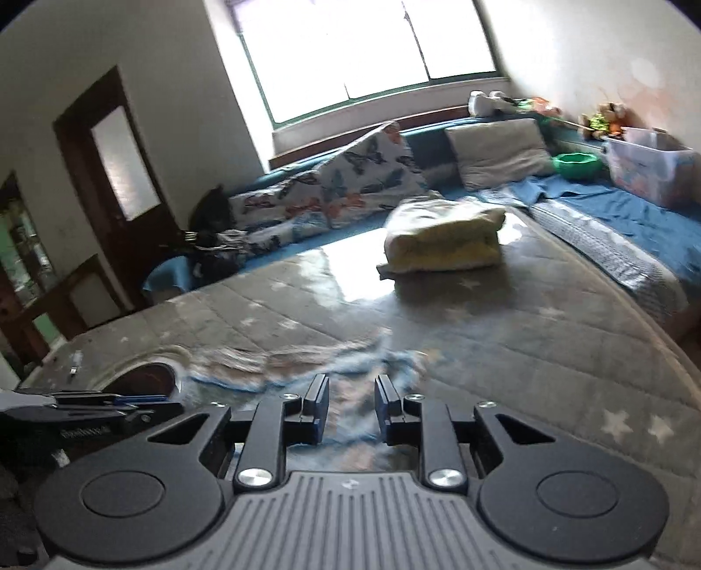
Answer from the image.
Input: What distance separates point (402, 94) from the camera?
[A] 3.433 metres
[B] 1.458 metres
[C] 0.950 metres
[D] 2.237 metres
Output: [D]
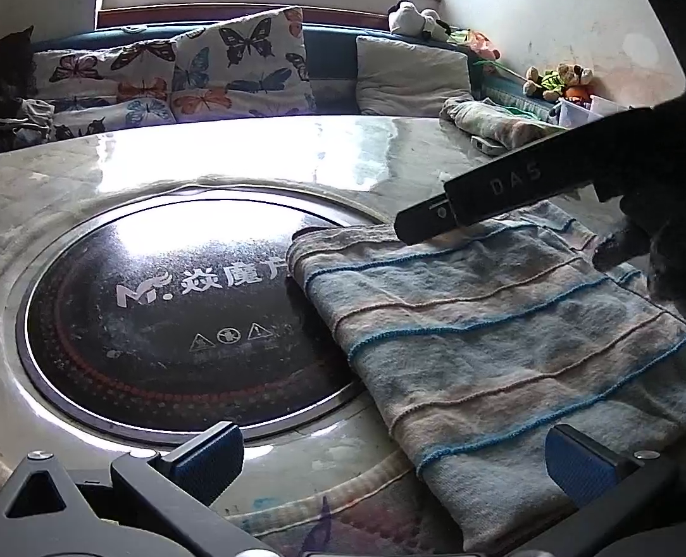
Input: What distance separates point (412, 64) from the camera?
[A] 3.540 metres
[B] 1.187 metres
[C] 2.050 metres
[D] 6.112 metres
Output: [C]
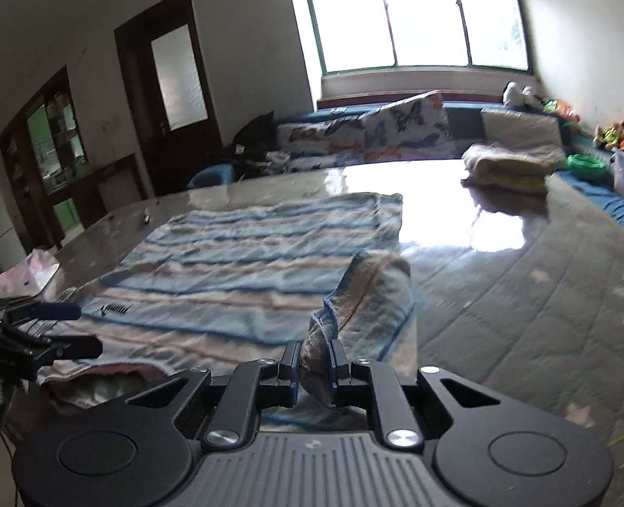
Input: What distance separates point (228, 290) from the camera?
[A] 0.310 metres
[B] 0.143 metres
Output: [A]
